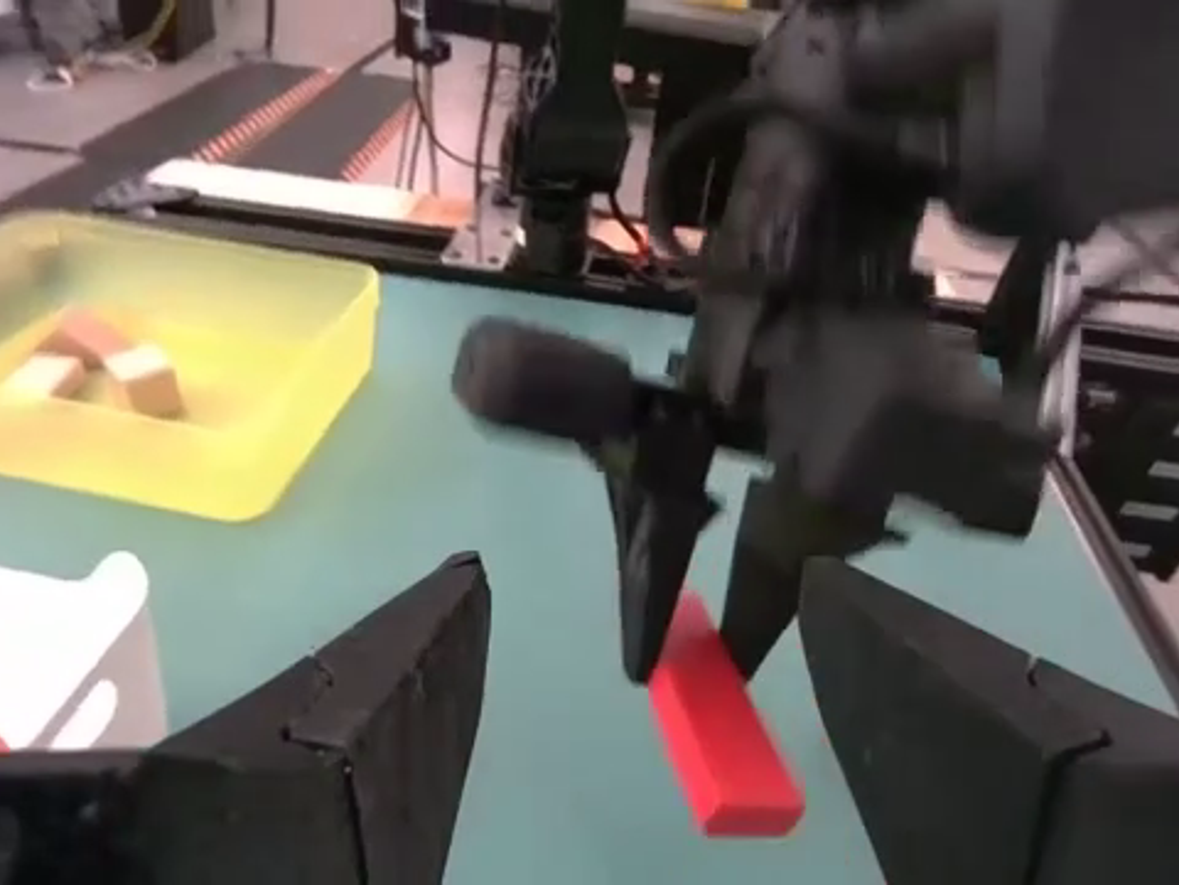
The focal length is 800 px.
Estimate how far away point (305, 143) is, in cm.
308.0
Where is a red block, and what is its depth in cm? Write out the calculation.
Position in the image: (735, 778)
Opposite edges: (666, 646), (766, 837)
Apparent span = √((766 - 666)² + (837 - 646)²) = 216 px
Physical span ≈ 6.5 cm
Depth = focal length × physical span / apparent span = 800 × 6.5 / 216 = 24.1 cm
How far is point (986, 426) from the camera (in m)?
0.179
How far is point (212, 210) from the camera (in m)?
0.694
